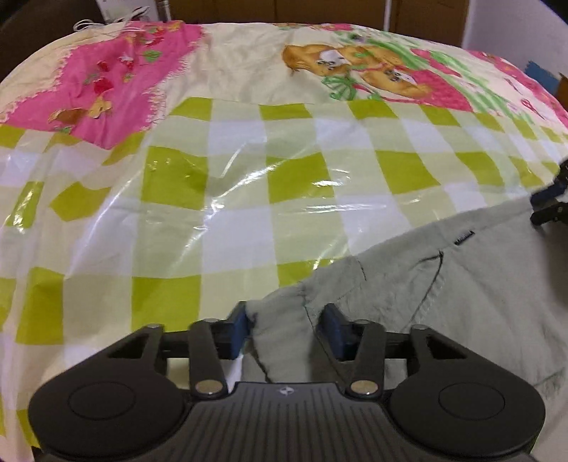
Tell me the distance from the camera to the point at [64, 250]. Answer in cm.
~14.1 cm
Tell me how far it is between the point at [291, 112] and the bed cover at [248, 177]. Answer in cm.
~11.5 cm
From the camera's point of view, how much farther is the point at [291, 112] than the bed cover at [248, 177]? Answer in cm.
~5.2 cm
Distance of the point at [353, 212] from the lens? Answer in cm.
~20.9 cm
Is the distance from the camera to the point at [311, 213] smaller than the distance from the camera to the point at [205, 284]? Answer yes or no.
no
